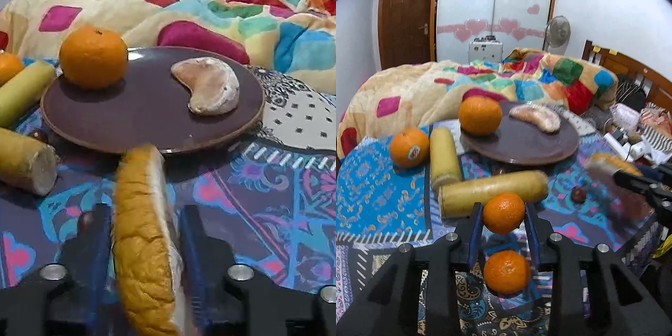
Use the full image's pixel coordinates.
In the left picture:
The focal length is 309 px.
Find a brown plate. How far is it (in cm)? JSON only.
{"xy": [152, 114], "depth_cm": 26.5}
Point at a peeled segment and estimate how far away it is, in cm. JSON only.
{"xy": [207, 91], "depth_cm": 25.2}
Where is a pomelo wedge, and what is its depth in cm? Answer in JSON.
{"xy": [152, 258], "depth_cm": 8.4}
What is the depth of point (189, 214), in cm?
10.8
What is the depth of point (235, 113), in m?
0.243
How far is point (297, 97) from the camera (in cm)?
26.8
